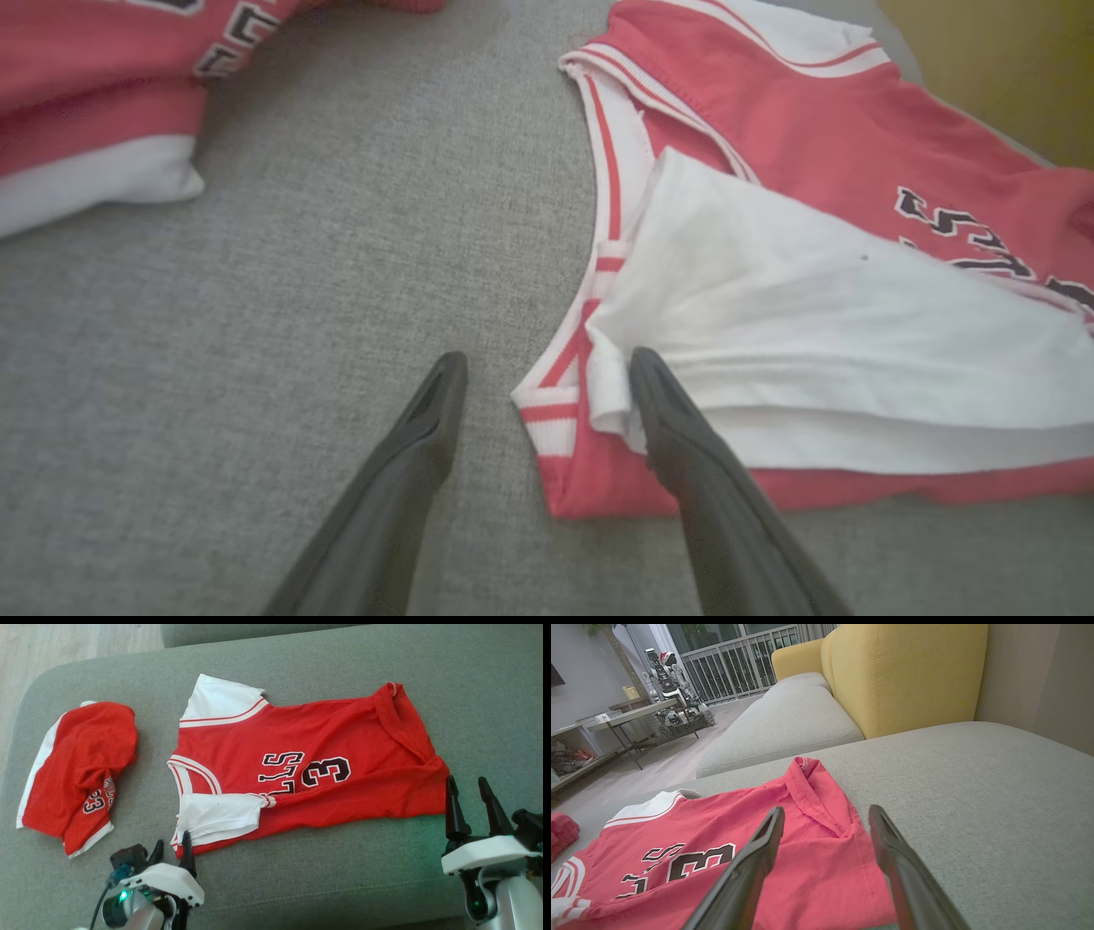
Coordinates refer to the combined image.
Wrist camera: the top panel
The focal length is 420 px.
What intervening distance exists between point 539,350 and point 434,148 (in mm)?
69

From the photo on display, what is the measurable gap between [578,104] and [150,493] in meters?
0.163

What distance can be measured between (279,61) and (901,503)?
0.230 m

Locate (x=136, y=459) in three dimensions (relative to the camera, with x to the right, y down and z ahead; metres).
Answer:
(-0.078, 0.025, 0.076)

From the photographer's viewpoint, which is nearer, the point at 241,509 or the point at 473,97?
the point at 241,509

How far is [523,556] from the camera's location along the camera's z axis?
89 mm

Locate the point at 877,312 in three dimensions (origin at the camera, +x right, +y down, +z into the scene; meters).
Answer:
(0.087, -0.004, 0.110)

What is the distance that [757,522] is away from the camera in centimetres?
6.2

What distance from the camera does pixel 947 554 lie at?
0.389 feet

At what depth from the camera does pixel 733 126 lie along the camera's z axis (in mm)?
165

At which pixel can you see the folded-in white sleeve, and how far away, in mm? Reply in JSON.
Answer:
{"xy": [820, 289], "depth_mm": 109}

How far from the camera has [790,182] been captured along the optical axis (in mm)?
161

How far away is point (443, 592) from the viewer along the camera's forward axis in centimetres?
8.3

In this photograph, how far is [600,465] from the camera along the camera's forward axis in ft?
0.302

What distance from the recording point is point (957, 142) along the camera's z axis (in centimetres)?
22.6

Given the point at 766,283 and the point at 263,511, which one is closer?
the point at 263,511

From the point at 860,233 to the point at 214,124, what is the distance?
18.2 centimetres

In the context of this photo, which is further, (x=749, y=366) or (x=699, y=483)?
(x=749, y=366)
